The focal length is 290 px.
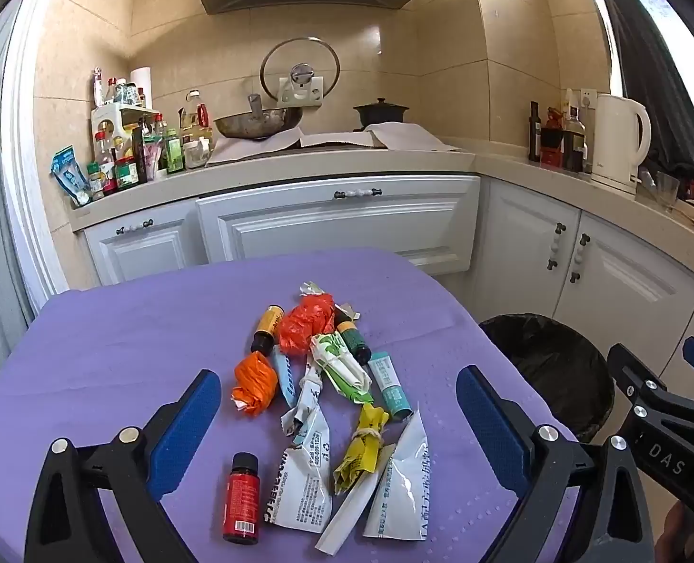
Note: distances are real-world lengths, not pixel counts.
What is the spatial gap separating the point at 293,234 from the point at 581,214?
690mm

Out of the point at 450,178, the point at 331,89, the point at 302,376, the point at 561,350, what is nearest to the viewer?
the point at 302,376

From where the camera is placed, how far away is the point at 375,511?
0.14 meters

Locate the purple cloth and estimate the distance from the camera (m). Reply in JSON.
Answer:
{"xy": [110, 353], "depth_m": 0.287}

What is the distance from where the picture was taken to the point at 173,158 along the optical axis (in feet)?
2.50

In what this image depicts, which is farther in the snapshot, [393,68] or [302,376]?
[393,68]

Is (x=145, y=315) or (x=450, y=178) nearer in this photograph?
(x=145, y=315)

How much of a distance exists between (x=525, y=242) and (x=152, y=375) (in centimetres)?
83.7

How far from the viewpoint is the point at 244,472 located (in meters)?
0.16

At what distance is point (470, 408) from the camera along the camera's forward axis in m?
0.10

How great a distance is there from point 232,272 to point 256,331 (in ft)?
0.68

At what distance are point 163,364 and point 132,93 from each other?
38.19 inches

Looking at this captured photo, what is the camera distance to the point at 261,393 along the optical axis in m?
0.22

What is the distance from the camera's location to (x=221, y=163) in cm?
67.2

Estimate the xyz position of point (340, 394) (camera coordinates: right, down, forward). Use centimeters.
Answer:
(-0.5, 9.8, 23.9)

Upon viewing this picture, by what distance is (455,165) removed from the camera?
758 millimetres

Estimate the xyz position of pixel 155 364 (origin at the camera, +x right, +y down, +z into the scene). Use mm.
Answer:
(-223, 96, 278)

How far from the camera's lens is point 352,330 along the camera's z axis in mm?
303
